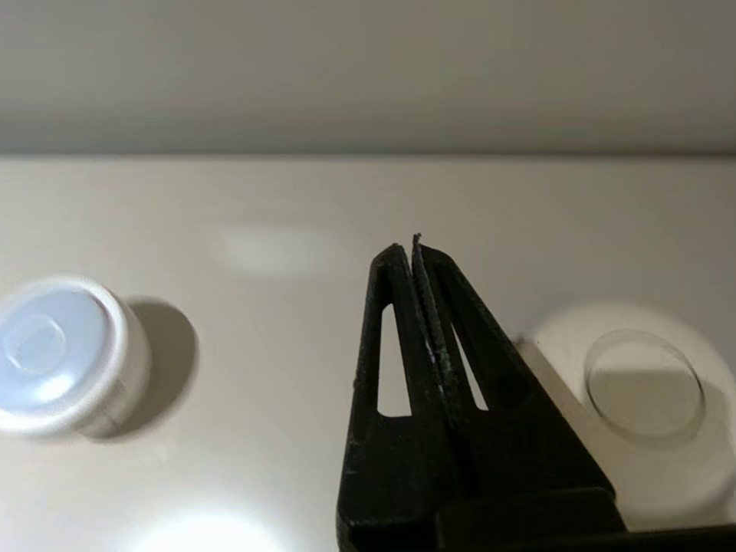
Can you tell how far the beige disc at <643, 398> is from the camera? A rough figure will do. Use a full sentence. The camera sees the beige disc at <643, 398> at a depth of 215 millimetres.
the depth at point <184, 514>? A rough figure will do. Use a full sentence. The z-distance from the camera to point <184, 514> is 234 millimetres.
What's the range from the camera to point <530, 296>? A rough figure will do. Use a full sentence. The range from the camera to point <530, 296> is 280 millimetres.
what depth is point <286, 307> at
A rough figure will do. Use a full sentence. By my estimate, point <286, 307> is 284 millimetres from the camera.
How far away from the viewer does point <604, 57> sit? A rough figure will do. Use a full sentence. Measured from the camera, point <604, 57> is 323 millimetres away.
